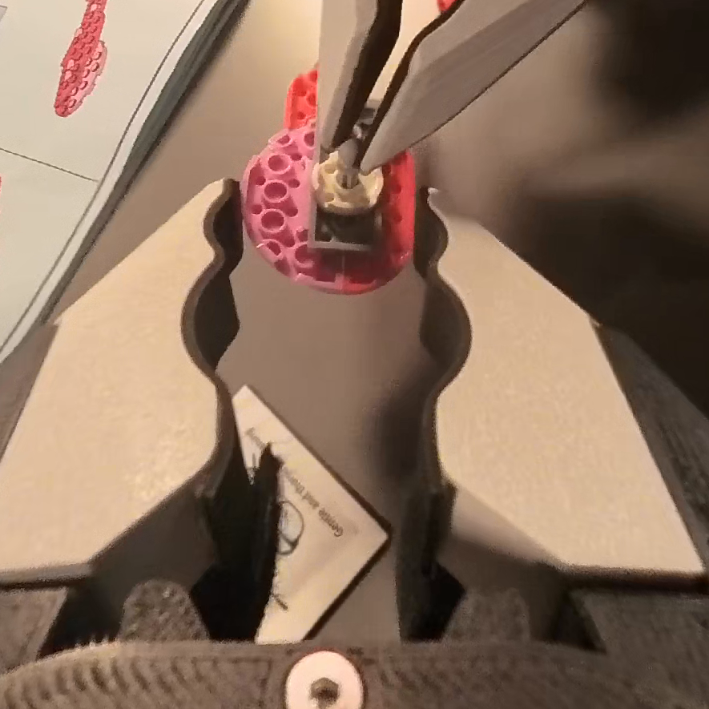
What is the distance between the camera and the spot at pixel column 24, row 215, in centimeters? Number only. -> 22.2
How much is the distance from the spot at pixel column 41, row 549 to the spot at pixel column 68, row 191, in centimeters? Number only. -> 18.3
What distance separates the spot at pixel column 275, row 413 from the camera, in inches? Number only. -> 6.8
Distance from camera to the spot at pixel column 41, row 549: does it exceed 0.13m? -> No
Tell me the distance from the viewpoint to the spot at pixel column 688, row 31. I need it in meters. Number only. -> 0.170
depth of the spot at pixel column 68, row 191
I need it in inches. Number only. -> 8.6
